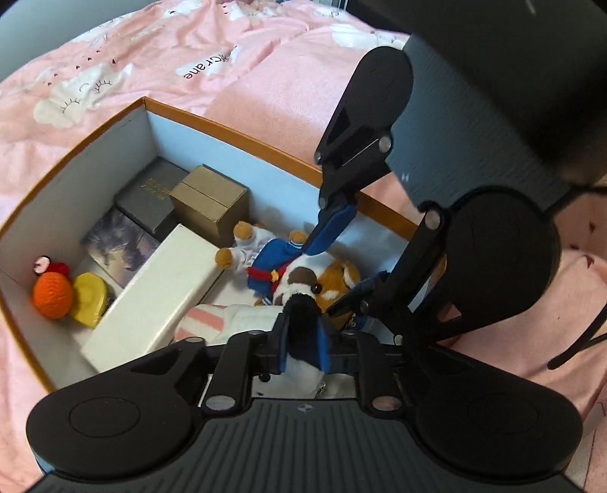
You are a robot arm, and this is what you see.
A string stretched from the surface at (348, 457) to the surface at (162, 109) would measure 24.3 centimeters.
The distance from the camera to the surface at (162, 109) is 18.5 centimeters.
Seen from the camera, the surface at (184, 212) lies at a depth of 20.9 centimeters.
From where the picture was taken, the surface at (348, 457) is about 4.3 centimeters away.
